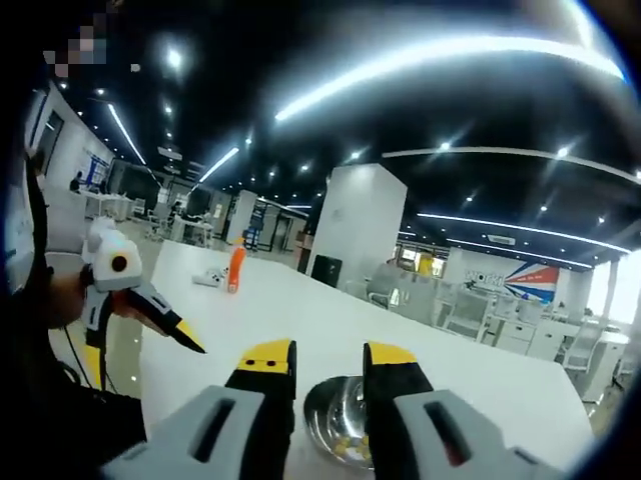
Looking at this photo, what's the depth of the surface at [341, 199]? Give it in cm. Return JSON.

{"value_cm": 362.5}

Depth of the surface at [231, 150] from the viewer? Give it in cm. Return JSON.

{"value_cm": 421.1}

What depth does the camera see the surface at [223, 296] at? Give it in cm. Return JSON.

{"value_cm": 72.9}

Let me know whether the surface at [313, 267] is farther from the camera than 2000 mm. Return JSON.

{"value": true}

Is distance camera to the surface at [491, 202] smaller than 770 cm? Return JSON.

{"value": true}

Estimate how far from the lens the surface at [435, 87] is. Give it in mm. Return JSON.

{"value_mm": 1611}

